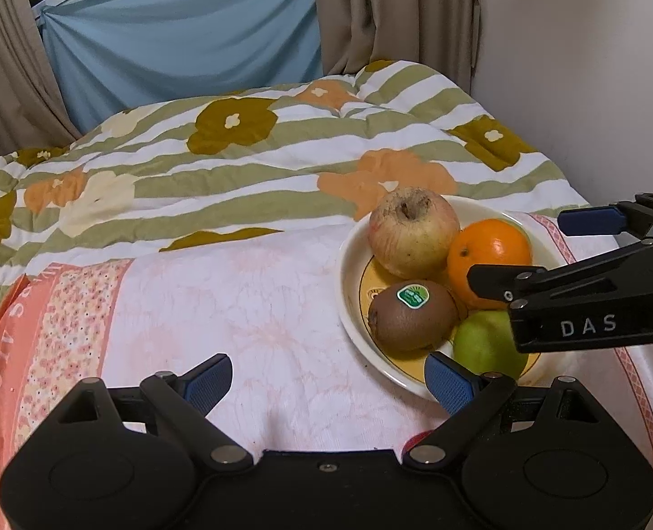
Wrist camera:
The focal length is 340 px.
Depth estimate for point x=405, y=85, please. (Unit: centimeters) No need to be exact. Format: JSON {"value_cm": 92}
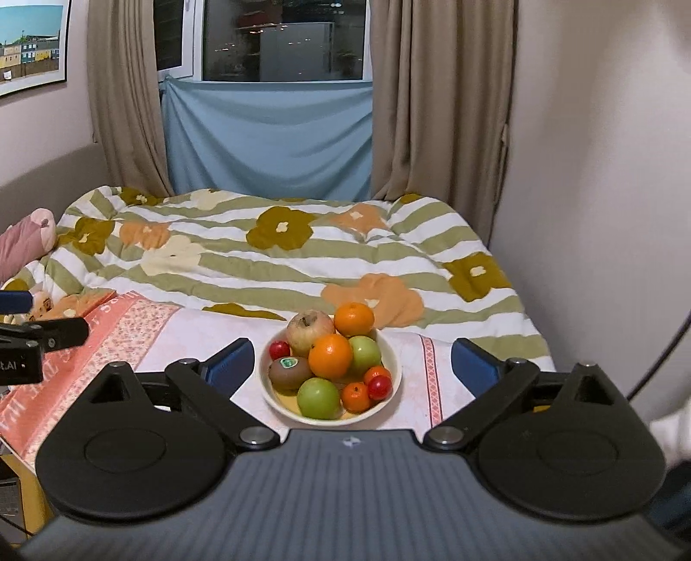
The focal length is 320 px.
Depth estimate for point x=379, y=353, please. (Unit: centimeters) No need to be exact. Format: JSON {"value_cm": 43}
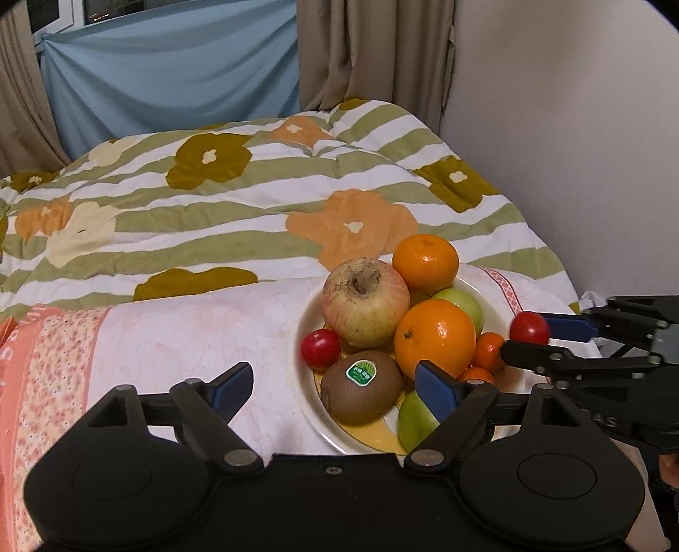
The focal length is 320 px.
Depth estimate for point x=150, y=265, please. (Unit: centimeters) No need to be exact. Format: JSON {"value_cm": 59}
